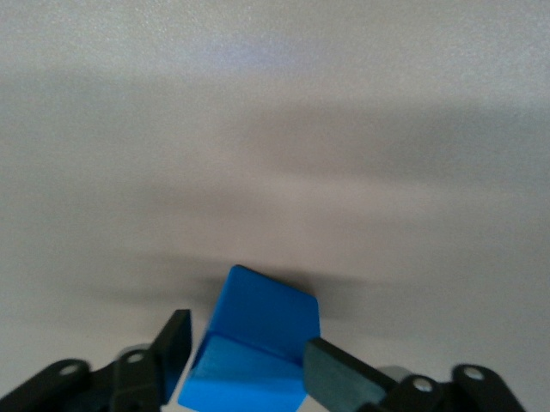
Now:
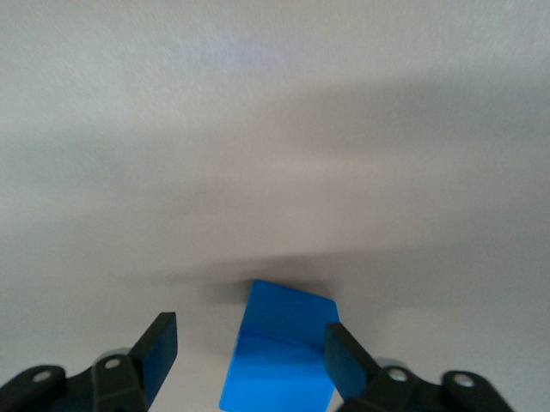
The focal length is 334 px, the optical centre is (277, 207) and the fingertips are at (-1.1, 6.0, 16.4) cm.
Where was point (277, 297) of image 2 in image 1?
[256, 289]
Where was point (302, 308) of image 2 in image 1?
[282, 305]
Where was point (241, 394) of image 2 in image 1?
[204, 398]
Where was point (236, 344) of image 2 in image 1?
[202, 344]
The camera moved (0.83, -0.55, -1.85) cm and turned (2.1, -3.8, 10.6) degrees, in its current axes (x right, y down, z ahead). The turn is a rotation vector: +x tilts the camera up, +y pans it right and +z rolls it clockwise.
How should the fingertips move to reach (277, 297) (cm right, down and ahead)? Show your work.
Match in image 1: (256, 289)
Lens distortion: small
With the camera's turn undone = (256, 289) rotated by (-2.1, 3.8, -10.6) degrees = (295, 302)
Disparity in x = 295 - 277 = 18 px
Pixels from centre = 295 - 277 = 18 px
Depth = (focal length · move right - pixels from centre · move ahead) / disparity = (334 · 0.83 - 18 · (-1.85)) / 18 = (277.22 - (-33.3)) / 18 = 310.52 / 18 = 17.3 cm
Right of the camera = (x - centre x) · depth / focal length = (277 - 277) · 17.3 / 334 = 0.0 cm
Down from the camera = (y - centre y) · depth / focal length = (297 - 207) · 17.3 / 334 = 4.7 cm
From the fingertips = (right, down, depth) - fingertips = (0.0, 4.7, 17.3) - (-1.1, 6.0, 16.4) = (1.1, -1.3, 0.9) cm
Between the fingers? maybe
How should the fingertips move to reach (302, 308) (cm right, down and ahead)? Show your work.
Match in image 1: (282, 305)
Lens distortion: small
With the camera's turn undone = (282, 305) rotated by (-2.1, 3.8, -10.6) degrees = (324, 314)
Disparity in x = 324 - 302 = 22 px
Pixels from centre = 324 - 277 = 47 px
Depth = (focal length · move right - pixels from centre · move ahead) / disparity = (334 · 0.83 - 47 · (-1.85)) / 22 = (277.22 - (-86.95)) / 22 = 364.17 / 22 = 16.6 cm
Right of the camera = (x - centre x) · depth / focal length = (302 - 277) · 16.6 / 334 = 1.2 cm
Down from the camera = (y - centre y) · depth / focal length = (308 - 207) · 16.6 / 334 = 5.0 cm
From the fingertips = (right, down, depth) - fingertips = (1.2, 5.0, 16.6) - (-1.1, 6.0, 16.4) = (2.3, -1.0, 0.2) cm
Between the fingers? maybe
